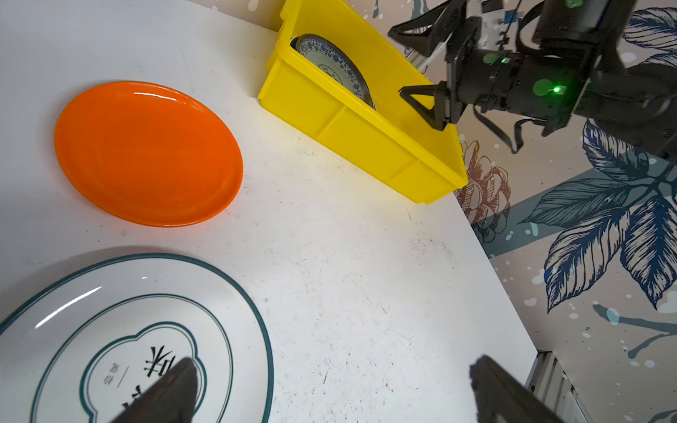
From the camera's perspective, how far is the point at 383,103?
24.33 inches

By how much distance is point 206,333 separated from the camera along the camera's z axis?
23.8 centimetres

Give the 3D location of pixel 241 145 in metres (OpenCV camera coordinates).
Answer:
(-0.121, -0.076, 0.346)

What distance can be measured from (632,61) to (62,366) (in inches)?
32.11

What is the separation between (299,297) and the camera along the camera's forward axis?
0.308 meters

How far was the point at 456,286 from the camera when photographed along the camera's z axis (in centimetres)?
51.1

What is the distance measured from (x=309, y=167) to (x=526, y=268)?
55.6 cm

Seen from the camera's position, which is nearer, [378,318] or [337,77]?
[378,318]

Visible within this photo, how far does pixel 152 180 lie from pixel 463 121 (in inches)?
26.57

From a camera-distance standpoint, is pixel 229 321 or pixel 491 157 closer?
pixel 229 321

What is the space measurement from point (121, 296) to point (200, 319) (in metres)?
0.061

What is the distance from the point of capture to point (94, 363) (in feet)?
0.622

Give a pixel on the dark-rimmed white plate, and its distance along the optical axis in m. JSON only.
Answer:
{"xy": [21, 356], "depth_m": 0.171}

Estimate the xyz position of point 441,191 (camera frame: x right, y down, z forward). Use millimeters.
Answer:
(184, -33, 505)

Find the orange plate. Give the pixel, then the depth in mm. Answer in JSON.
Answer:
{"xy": [146, 153], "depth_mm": 267}

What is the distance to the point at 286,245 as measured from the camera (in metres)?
0.326

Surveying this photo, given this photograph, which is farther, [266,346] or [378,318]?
[378,318]

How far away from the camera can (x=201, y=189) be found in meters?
0.284

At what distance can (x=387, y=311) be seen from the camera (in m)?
0.379
